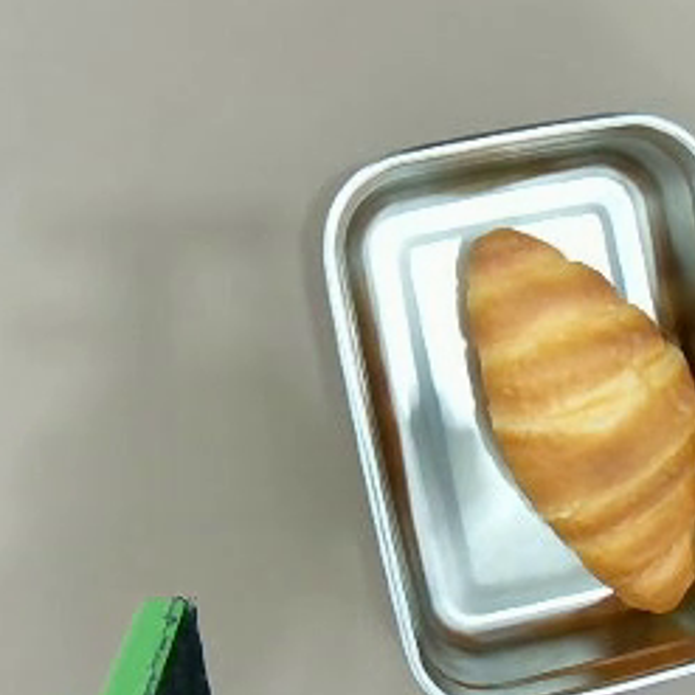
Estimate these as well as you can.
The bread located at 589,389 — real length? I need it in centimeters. 13.7 centimeters.
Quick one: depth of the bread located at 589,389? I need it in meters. 0.321 meters.
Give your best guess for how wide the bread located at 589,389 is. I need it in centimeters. 6.7 centimeters.
